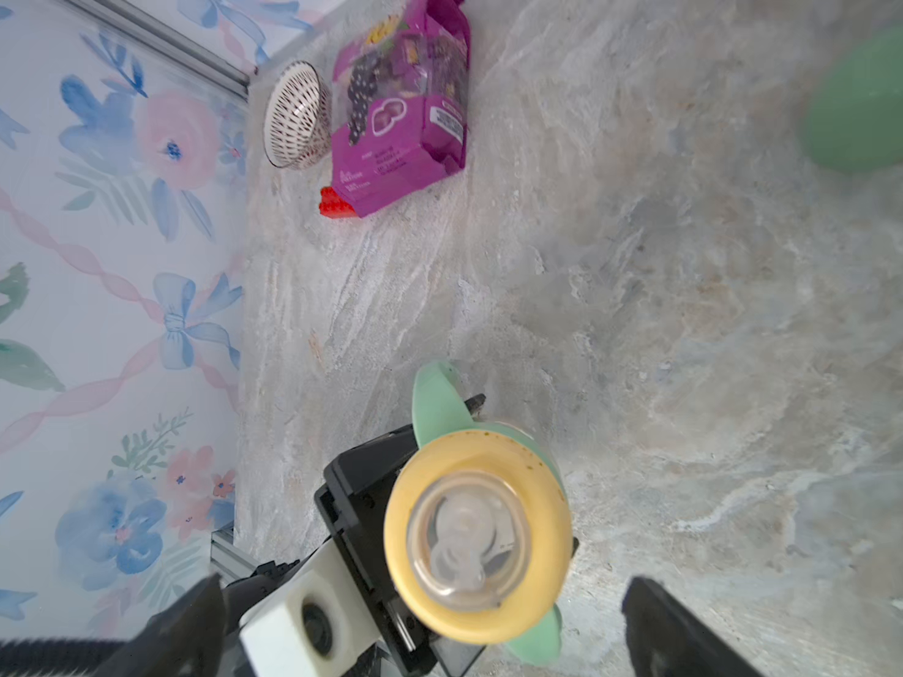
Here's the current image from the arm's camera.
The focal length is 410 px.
Q1. Tell me the up/down offset of the purple packet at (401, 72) relative to the end effector's line of sight in the wrist image.
[A] up 0.145 meters
[B] down 0.145 meters
A1. A

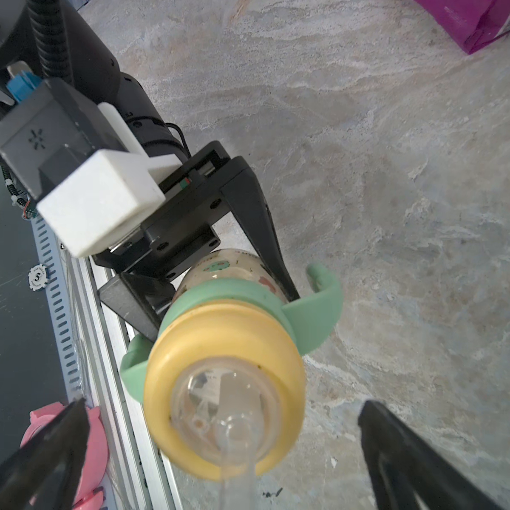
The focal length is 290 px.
Q2. Tell me the up/down offset of the green handle at (313, 314) relative to the end effector's line of sight in the wrist image. (in m)
A2. Up 0.009 meters

